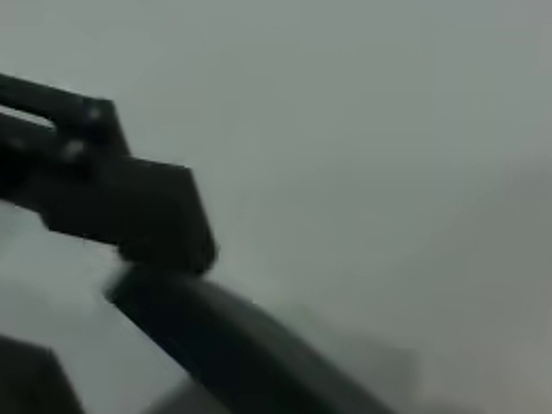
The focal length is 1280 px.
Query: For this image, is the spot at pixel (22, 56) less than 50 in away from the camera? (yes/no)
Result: Yes.
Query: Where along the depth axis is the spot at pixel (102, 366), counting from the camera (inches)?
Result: 16.7 in.
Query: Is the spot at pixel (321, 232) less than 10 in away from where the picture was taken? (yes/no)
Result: No.
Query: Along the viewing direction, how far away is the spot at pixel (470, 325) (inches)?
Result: 16.1 in.
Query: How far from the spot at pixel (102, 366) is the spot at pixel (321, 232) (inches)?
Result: 3.5 in.
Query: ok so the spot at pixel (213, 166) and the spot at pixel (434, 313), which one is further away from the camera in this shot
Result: The spot at pixel (213, 166).
